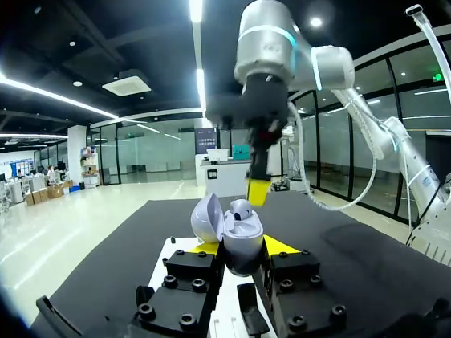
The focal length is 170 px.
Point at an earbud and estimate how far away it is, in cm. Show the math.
Position in the image: (241, 207)
Opposite edges: (229, 209), (252, 209)
Apparent size = 252 - 229 = 23 px
Real size: about 1.5 cm
Distance = focal length * real size / apparent size = 170 * 1.5 / 23 = 11.1 cm
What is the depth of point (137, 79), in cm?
215.0
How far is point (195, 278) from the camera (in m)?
0.069
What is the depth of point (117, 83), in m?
2.021
